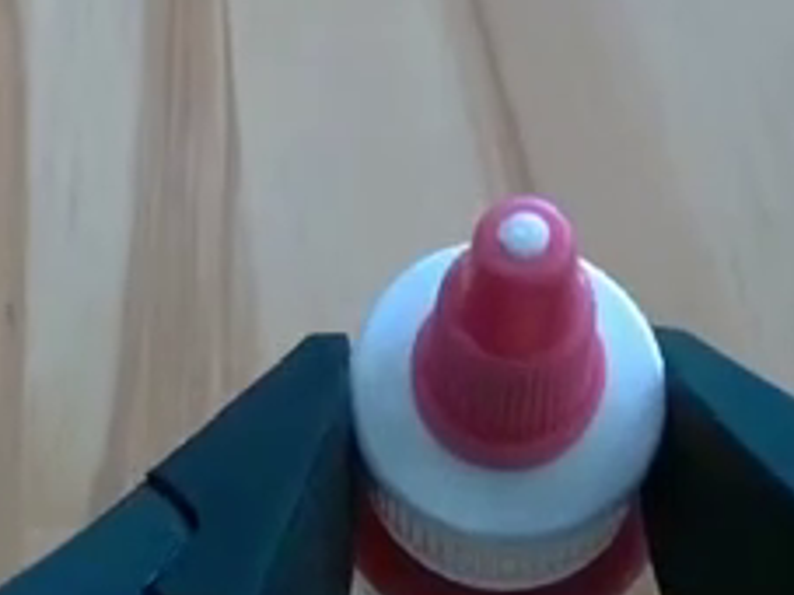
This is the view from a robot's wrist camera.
Measured from the camera, the pink cap at x=505, y=341 is 8 centimetres away.
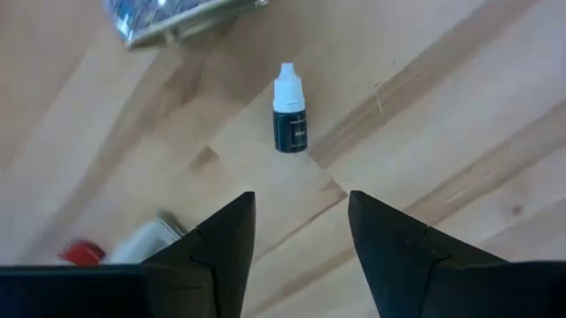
Measured from the camera, the tiny white-capped bottle at x=289, y=114 is 15 centimetres away.
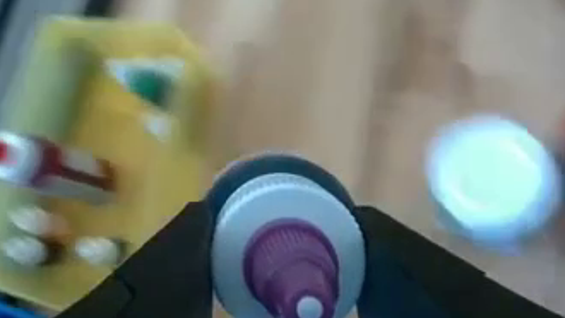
Measured from the camera, the yellow tray at x=72, y=106 is 44 centimetres away.
